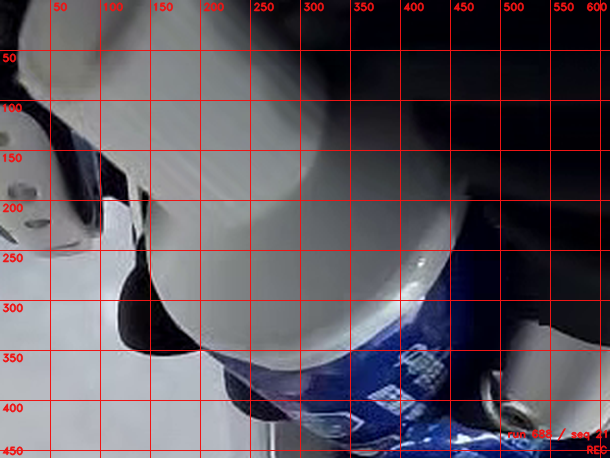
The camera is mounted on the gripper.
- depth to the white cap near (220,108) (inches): 2.3
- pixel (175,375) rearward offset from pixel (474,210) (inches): 16.8
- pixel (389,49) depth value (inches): 2.4
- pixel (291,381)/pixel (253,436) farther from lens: pixel (253,436)
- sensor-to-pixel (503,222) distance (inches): 2.6
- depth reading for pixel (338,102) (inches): 2.5
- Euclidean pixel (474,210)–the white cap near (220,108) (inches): 1.3
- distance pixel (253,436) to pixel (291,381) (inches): 20.0
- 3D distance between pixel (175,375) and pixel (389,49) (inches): 18.7
